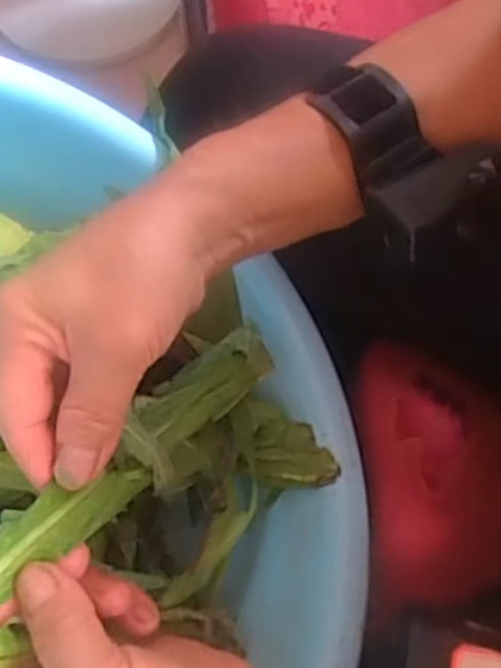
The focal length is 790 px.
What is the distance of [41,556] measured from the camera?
0.941 feet

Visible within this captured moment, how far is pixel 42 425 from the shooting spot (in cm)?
29.1

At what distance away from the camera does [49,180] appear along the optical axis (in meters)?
0.427

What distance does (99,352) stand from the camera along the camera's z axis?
277 mm

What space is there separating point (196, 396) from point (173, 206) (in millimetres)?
86

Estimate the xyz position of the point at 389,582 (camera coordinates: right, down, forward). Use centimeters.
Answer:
(6.8, 11.9, 38.9)

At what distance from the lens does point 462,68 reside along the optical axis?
34.1 cm

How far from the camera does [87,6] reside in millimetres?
1080

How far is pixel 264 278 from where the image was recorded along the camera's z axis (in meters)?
0.398

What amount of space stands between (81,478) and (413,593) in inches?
7.31

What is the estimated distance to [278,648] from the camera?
14.19 inches

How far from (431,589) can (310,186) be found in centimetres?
20.7

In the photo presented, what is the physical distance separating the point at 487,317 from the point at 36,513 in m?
0.289

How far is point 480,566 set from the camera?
0.405 metres

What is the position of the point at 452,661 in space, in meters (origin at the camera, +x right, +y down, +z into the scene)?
(0.068, 0.109, 0.271)

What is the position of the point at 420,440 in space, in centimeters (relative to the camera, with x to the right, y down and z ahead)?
(9.0, 5.5, 42.0)

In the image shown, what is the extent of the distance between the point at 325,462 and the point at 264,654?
8.9 centimetres
